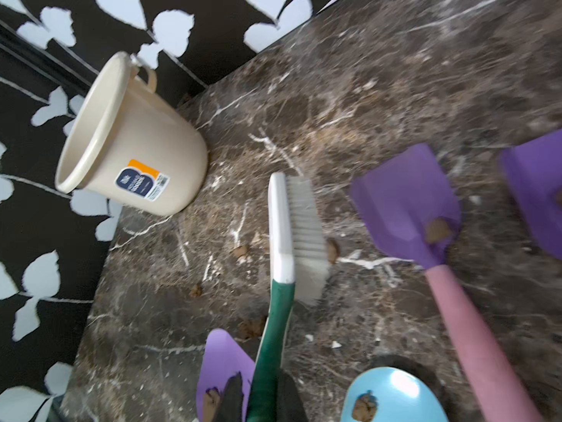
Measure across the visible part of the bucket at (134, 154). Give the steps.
Physical size ~ 25.1 cm
Opposite edges: (78, 114), (205, 175)
Size in pixels = sqrt((205 - 78)**2 + (175 - 114)**2) = 141 px
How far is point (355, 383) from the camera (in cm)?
21.3
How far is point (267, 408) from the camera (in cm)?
8.0
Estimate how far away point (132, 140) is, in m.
0.361
